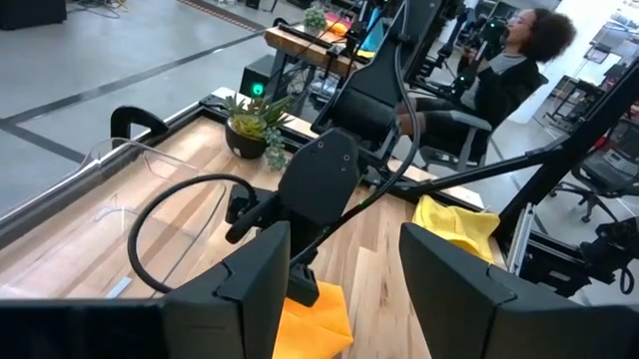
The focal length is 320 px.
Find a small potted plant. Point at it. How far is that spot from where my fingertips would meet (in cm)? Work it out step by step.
Where the fingertips would meet: at (351, 238), depth ≈ 11.0 cm
Small potted plant: at (256, 119), depth ≈ 62.7 cm
Forward = object depth - fingertip depth = 62.7 - 11.0 = 51.7 cm
Right of the fingertips ≈ -13.7 cm
Down from the fingertips ≈ -14.1 cm
Straight-line distance = √(forward² + right² + down²) = √(51.7² + (-13.7)² + (-14.1)²) = 55.3 cm
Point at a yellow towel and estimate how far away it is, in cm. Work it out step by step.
Position in the image: (462, 225)
Opposite edges: (419, 201), (489, 237)
Size in pixels = √((489 - 419)² + (237 - 201)²) = 79 px
True size ≈ 17.7 cm
Depth = focal length × true size / size in pixels = 320 × 17.7 / 79 = 71.7 cm
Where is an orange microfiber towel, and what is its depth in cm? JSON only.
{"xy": [314, 333], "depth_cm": 40.2}
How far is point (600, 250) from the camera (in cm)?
72.2
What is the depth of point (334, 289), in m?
0.463
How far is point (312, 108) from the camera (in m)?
2.798
